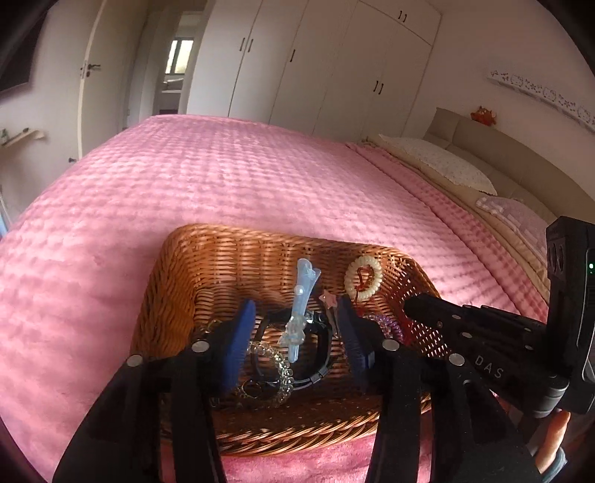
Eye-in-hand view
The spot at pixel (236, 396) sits 14 cm from the camera.
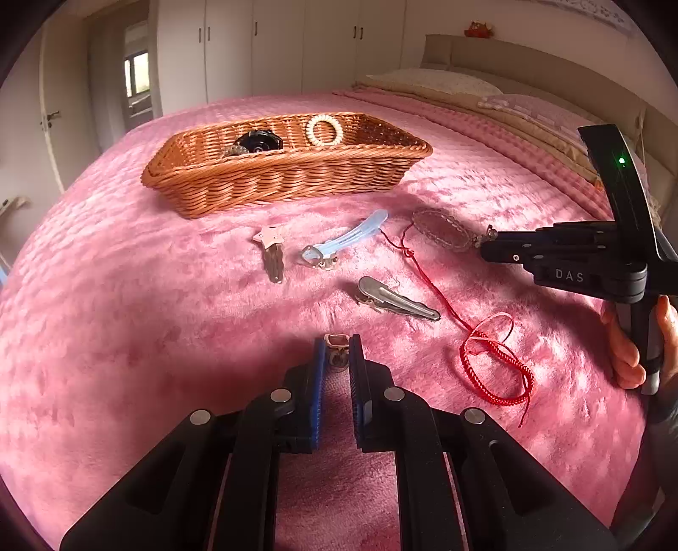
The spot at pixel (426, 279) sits 18 cm from the camera.
